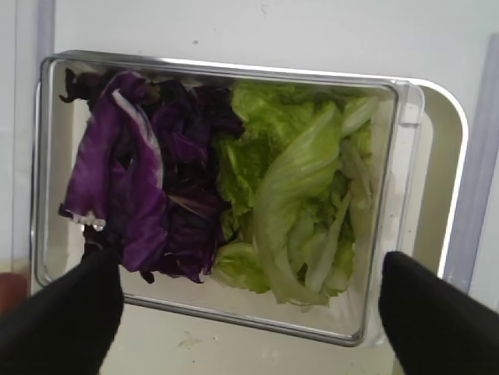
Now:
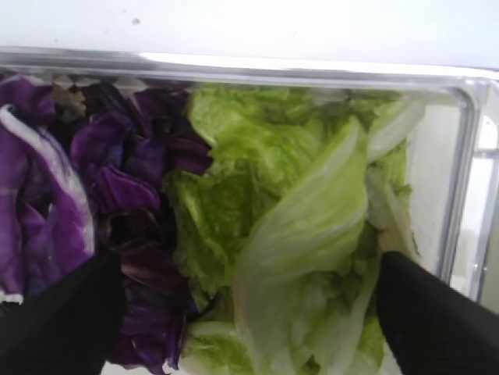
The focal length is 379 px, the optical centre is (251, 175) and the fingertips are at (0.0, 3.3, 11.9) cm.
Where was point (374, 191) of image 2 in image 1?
[347, 154]
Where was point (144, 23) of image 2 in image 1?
[201, 43]
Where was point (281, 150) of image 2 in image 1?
[289, 124]
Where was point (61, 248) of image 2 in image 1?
[137, 187]
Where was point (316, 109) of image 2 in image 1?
[310, 95]
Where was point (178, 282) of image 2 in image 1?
[215, 212]
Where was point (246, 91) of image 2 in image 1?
[267, 86]
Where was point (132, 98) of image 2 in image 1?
[192, 91]
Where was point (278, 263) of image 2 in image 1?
[283, 186]
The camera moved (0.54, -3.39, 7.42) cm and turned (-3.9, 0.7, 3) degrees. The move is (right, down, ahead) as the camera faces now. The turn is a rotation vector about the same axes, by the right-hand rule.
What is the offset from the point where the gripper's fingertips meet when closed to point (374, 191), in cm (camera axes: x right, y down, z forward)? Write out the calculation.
Same point in image 1: (347, 154)
Lens distortion: small
With the camera's turn undone = (347, 154) rotated by (3.9, -0.7, -3) degrees = (341, 123)
Shift in y = 123 - 191 = -68 px
Pixels from centre = 123 - 175 = -52 px
Depth = (focal length * move down - pixels from centre * move ahead) / shift = (379 * (-3.39) - (-52) * 7.42) / (-68) = (-1284.81 - (-385.84)) / (-68) = -898.97 / (-68) = 13.2 cm
Right of the camera = (x - centre x) * depth / focal length = (374 - 251) * 13.2 / 379 = 4.3 cm
Down from the camera = (y - centre y) * depth / focal length = (191 - 175) * 13.2 / 379 = 0.6 cm
Offset = (right, down, depth) - fingertips = (4.3, 0.6, 13.2) - (0.0, 3.3, 11.9) = (4.3, -2.7, 1.3) cm
Between the fingers? no
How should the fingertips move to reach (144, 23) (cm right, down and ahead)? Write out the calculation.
Same point in image 1: (201, 43)
Lens distortion: small
With the camera's turn undone = (201, 43) rotated by (3.9, -0.7, -3) degrees = (187, 16)
Shift in x = 187 - 144 = 43 px
Pixels from centre = 187 - 251 = -64 px
Depth = (focal length * move right - pixels from centre * move ahead) / shift = (379 * 0.54 - (-64) * 7.42) / 43 = (204.66 - (-474.88)) / 43 = 679.54 / 43 = 15.8 cm
Right of the camera = (x - centre x) * depth / focal length = (144 - 251) * 15.8 / 379 = -4.5 cm
Down from the camera = (y - centre y) * depth / focal length = (23 - 175) * 15.8 / 379 = -6.3 cm
Offset = (right, down, depth) - fingertips = (-4.5, -6.3, 15.8) - (0.0, 3.3, 11.9) = (-4.5, -9.6, 3.9) cm
Between the fingers? no
